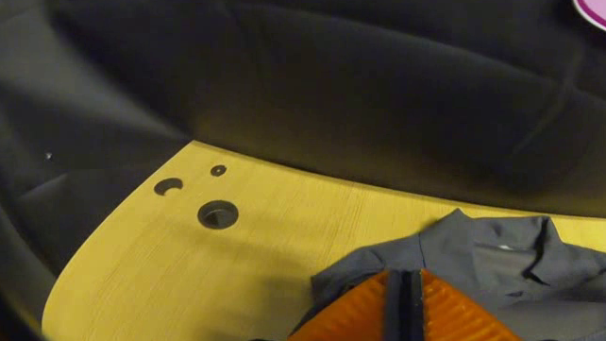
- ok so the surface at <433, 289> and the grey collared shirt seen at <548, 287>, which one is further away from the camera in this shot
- the grey collared shirt seen at <548, 287>
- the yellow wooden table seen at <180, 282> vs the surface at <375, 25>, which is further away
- the yellow wooden table seen at <180, 282>
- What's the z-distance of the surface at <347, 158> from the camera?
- 38.0 cm
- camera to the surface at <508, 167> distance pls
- 29.2 cm
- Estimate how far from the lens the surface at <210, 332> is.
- 25.3 cm
